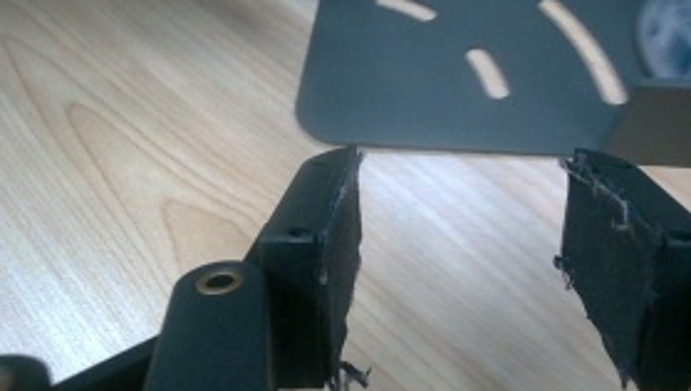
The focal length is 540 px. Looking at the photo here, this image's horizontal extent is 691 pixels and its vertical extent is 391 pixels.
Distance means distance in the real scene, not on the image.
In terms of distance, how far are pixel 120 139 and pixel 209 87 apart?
35mm

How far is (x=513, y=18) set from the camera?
200mm

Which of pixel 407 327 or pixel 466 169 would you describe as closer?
pixel 407 327

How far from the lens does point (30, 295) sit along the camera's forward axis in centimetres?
16.9

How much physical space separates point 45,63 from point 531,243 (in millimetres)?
189

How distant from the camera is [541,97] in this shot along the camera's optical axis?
0.18 metres

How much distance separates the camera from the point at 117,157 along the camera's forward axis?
190 millimetres

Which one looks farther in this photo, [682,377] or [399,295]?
[399,295]

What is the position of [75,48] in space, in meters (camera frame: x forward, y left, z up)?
(0.216, 0.102, 0.057)

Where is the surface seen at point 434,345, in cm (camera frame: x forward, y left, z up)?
(14.7, -2.5, -4.1)

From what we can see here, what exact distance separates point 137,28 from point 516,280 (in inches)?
6.77

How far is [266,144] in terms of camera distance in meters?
0.18

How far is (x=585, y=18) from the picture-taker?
196 millimetres

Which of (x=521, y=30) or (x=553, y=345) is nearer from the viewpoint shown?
(x=553, y=345)

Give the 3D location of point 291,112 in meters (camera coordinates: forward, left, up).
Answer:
(0.191, 0.018, 0.029)

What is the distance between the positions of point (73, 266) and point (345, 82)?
103 mm

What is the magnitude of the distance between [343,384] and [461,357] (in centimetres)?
3.2

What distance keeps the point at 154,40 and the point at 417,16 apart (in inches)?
4.01

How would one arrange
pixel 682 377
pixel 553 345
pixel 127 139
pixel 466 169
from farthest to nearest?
pixel 127 139, pixel 466 169, pixel 553 345, pixel 682 377

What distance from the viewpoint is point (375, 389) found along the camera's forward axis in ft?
0.47

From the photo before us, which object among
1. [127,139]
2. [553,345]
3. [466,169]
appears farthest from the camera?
[127,139]

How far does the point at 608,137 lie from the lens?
155mm

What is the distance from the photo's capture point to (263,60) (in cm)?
20.3
